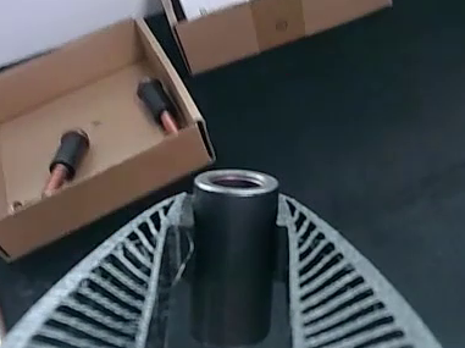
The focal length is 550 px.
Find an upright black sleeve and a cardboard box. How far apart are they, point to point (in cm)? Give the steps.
Upright black sleeve: at (236, 280), depth ~ 12.4 cm
Cardboard box: at (21, 145), depth ~ 43.9 cm
Offset in the image plane ~ 17.4 cm
Depth offset = 43.9 - 12.4 = 31.5 cm
Total distance = sqrt(offset in the image plane**2 + depth offset**2) = sqrt(17.4**2 + 31.5**2) = 36.0 cm
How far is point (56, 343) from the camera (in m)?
0.088
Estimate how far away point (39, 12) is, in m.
0.513
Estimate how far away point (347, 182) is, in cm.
35.6
